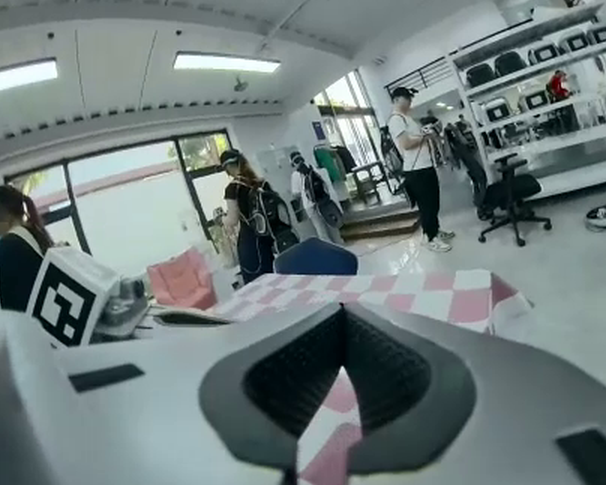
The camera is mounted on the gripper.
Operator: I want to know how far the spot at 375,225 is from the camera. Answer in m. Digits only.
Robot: 3.296
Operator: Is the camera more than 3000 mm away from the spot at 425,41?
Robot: yes
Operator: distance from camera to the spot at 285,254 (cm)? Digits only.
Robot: 105.5
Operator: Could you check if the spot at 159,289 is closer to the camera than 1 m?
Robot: no
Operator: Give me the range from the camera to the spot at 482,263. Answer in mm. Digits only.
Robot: 1511
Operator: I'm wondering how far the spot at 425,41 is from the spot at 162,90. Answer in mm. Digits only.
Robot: 7844
